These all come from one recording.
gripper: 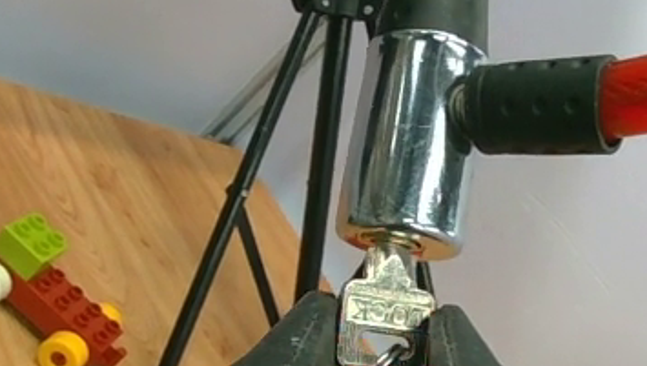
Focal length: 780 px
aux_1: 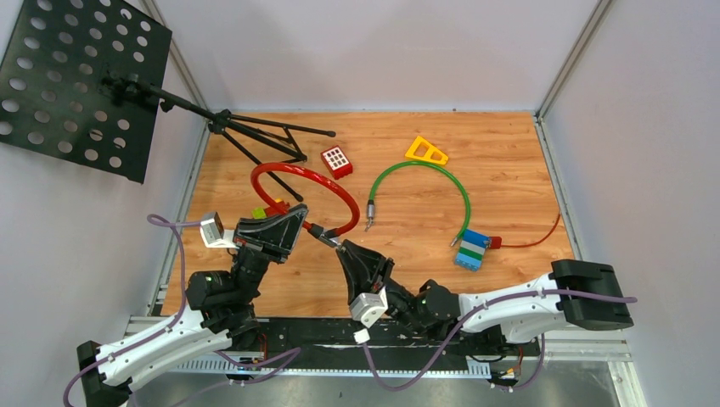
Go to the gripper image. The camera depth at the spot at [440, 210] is 136 millimetres.
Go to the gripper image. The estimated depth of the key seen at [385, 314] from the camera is 134 millimetres.
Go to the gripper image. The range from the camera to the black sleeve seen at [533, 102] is 130 millimetres.
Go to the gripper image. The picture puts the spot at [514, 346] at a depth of 789 millimetres.
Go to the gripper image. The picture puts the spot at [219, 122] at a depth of 990 millimetres.
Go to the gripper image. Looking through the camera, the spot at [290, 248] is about 883 millimetres away.
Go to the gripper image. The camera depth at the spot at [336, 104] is 593 millimetres.
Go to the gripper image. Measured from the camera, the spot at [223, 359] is 638 millimetres away.
